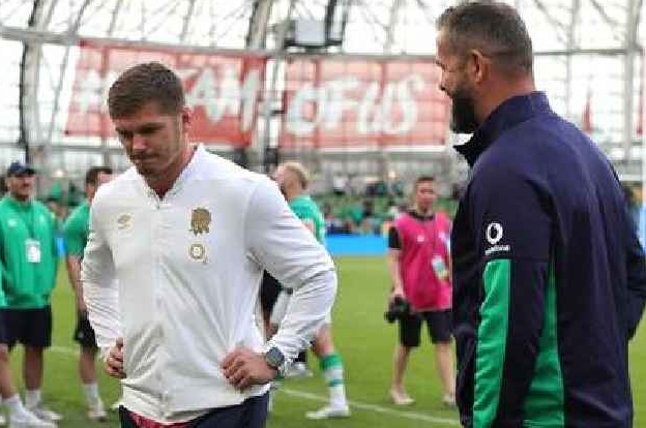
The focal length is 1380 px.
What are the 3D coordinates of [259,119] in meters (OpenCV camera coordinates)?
(-2.23, -3.32, 48.50)

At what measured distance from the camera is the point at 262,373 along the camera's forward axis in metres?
4.15

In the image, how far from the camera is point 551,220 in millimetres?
3239

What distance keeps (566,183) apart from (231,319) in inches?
51.9

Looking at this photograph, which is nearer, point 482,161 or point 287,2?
point 482,161

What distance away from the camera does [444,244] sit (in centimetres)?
1134

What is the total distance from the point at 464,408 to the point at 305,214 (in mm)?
7300

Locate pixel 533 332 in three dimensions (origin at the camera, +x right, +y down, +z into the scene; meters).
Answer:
(0.49, 0.28, 3.23)

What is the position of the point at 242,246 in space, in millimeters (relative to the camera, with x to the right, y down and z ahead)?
(-244, 99, 4216)

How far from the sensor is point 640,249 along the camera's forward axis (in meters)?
3.71

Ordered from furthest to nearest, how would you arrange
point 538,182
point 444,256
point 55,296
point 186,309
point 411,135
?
point 411,135 → point 55,296 → point 444,256 → point 186,309 → point 538,182

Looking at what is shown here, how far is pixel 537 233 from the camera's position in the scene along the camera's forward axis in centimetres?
321

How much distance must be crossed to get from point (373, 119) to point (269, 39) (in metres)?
6.21

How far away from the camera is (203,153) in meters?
4.31

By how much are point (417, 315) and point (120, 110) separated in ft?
24.3

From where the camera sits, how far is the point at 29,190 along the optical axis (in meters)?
10.5

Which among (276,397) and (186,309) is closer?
(186,309)

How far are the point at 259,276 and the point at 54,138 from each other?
149ft

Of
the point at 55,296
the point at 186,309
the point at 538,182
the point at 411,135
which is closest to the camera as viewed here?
the point at 538,182

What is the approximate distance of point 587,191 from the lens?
3.31 metres

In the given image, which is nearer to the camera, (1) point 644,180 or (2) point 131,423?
(2) point 131,423

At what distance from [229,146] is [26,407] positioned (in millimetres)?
36144

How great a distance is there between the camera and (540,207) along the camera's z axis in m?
3.22
